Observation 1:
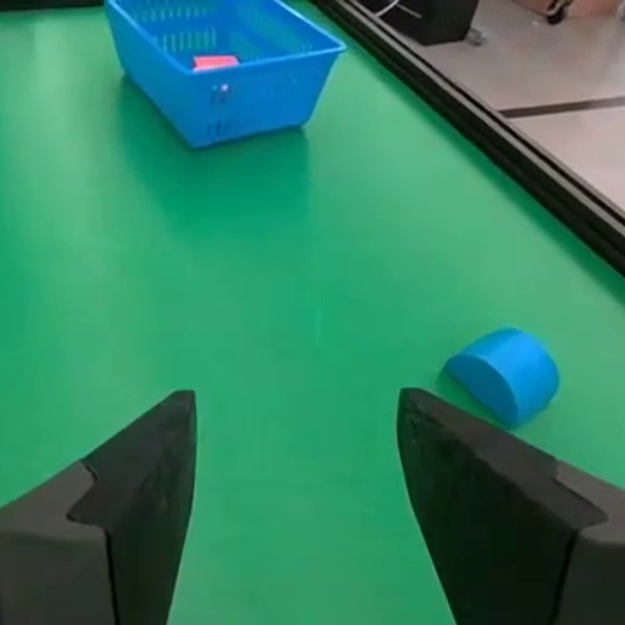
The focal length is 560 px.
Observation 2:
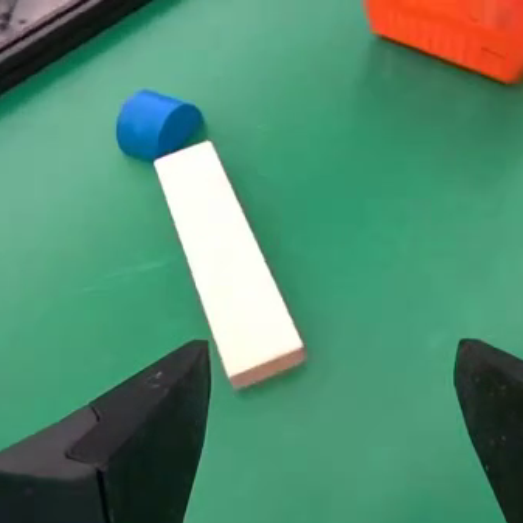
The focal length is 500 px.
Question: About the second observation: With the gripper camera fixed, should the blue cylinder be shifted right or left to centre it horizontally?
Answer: right

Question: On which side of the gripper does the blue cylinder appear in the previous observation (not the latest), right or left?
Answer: right

